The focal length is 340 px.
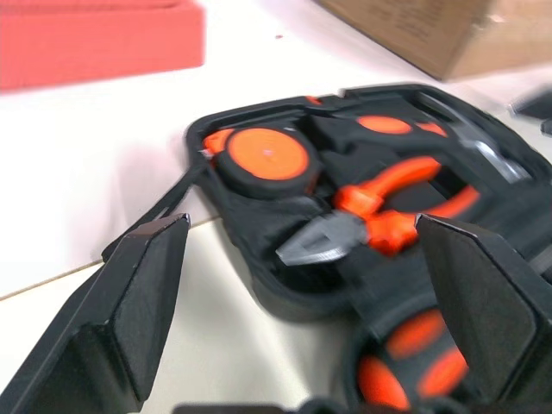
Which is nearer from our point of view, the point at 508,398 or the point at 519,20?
the point at 508,398

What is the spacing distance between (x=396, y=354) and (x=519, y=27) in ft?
1.291

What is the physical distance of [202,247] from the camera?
0.567 feet

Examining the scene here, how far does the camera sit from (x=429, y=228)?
0.318 ft

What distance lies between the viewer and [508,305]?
65 mm

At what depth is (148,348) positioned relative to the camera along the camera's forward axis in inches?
2.85

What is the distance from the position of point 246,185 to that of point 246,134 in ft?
0.135

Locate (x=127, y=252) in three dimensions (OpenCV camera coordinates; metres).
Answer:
(-0.032, 0.009, 0.073)

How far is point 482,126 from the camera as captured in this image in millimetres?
262

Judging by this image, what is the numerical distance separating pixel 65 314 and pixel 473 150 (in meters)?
0.258

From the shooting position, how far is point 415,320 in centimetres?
13.6

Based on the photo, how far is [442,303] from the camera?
0.090 meters

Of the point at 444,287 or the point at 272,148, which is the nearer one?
the point at 444,287

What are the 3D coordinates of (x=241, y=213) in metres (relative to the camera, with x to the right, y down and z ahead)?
(-0.017, 0.002, 0.167)

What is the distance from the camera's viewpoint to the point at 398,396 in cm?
11.9

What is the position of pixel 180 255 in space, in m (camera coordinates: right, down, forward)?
(-0.027, 0.013, 0.096)

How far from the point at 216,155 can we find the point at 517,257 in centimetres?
14.5

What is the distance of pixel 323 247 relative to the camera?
0.159 metres

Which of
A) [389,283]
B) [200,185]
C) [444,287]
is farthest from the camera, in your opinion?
[200,185]

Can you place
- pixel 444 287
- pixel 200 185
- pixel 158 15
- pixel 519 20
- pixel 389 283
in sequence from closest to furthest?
pixel 444 287 < pixel 389 283 < pixel 200 185 < pixel 158 15 < pixel 519 20

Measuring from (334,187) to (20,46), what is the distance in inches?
8.07

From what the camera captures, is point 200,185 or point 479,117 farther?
point 479,117

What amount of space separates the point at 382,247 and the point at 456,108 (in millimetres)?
180
